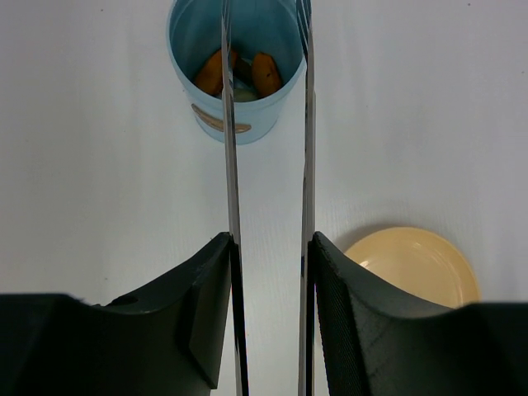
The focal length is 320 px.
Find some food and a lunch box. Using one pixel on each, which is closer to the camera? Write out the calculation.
Food: pixel (264, 73), depth ≈ 34.5 cm
Lunch box: pixel (247, 120), depth ≈ 27.7 cm
Depths: 27.7 < 34.5
Closer to the camera: lunch box
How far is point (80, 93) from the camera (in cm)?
36.7
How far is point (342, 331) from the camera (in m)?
0.08
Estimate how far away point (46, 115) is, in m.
0.36
